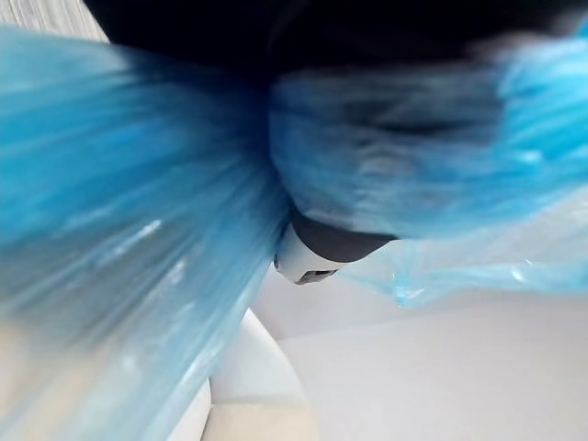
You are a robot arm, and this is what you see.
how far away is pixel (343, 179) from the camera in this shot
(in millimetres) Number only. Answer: 88
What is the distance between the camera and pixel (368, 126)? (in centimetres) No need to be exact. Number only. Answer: 7
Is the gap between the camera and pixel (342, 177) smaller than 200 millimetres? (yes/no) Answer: yes
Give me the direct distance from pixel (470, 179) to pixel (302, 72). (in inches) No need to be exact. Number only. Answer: 2
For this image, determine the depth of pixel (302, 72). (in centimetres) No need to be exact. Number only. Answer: 7
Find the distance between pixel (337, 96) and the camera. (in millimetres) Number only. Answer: 69
